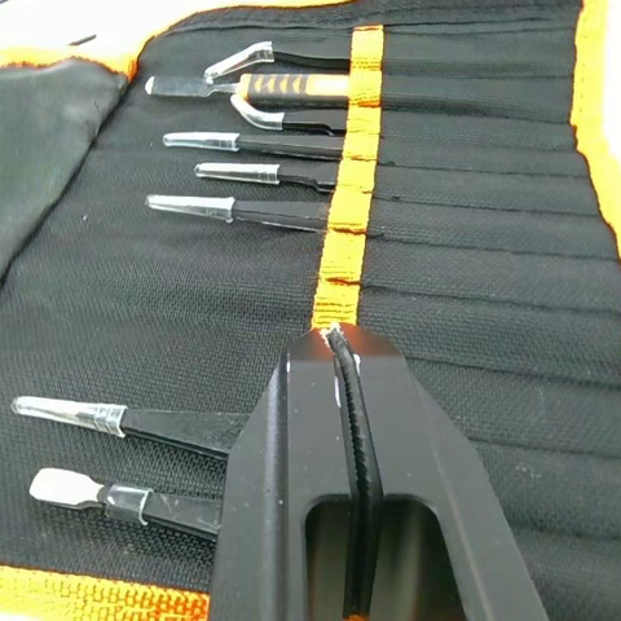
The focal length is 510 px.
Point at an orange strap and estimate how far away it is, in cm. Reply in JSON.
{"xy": [343, 249], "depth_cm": 13.2}
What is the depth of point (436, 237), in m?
0.132
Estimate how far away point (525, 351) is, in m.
0.111
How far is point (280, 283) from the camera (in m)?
0.127
